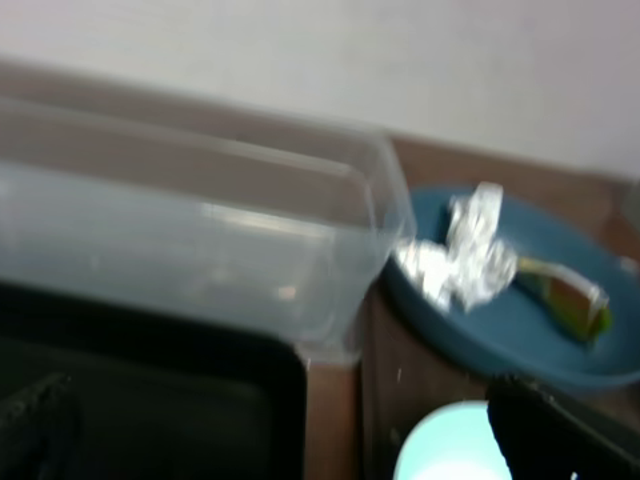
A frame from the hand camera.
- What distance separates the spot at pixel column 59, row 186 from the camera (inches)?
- About 7.8 in.
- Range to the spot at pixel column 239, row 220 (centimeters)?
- About 20.9 cm.
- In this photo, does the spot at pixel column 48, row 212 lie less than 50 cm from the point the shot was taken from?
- Yes.
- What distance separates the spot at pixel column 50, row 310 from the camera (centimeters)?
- About 21.9 cm.
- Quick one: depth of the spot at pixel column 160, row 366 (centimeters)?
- About 24.1 cm.
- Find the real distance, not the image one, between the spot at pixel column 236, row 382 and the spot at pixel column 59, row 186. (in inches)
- About 5.6 in.
